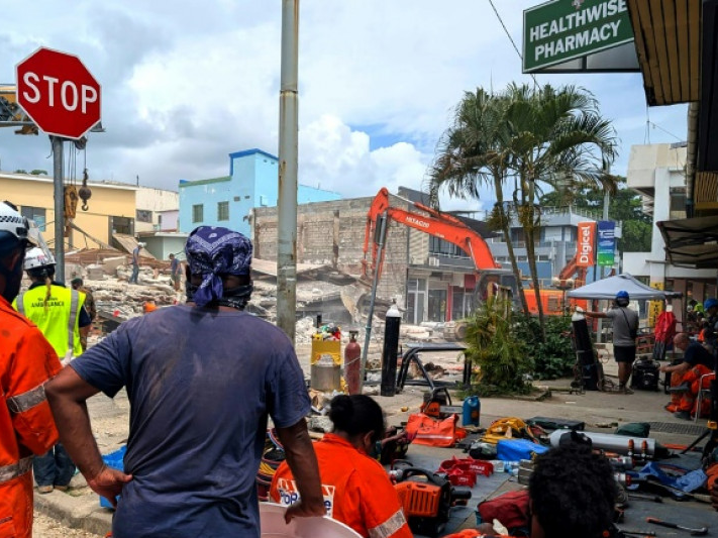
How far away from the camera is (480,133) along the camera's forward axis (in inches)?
522

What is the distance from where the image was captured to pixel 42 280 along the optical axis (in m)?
5.45

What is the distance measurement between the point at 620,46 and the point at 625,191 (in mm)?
50252

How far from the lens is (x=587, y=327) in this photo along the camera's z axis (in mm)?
11197

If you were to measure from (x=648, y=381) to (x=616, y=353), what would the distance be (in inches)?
40.8

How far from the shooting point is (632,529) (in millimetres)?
4335

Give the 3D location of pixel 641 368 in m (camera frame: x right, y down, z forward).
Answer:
(5.15, 1.82, 11.85)

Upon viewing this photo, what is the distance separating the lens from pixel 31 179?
1435 inches

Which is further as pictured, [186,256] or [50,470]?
[50,470]

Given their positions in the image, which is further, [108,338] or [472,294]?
[472,294]

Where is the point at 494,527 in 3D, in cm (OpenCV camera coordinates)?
(65, 124, 314)

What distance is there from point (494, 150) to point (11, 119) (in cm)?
1297

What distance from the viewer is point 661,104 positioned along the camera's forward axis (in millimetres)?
6897

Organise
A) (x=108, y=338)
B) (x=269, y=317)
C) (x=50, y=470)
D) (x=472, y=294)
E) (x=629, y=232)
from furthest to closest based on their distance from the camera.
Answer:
(x=629, y=232), (x=472, y=294), (x=269, y=317), (x=50, y=470), (x=108, y=338)

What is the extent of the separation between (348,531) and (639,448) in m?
4.68

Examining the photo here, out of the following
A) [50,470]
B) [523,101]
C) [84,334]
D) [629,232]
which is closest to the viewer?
[50,470]

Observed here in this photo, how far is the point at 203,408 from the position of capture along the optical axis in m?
1.97

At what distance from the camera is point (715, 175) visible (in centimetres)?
1005

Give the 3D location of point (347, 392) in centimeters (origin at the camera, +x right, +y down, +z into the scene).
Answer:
(-15, 175, 931)

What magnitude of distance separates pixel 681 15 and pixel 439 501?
11.9 feet

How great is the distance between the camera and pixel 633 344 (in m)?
11.2

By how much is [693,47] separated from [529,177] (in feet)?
26.2
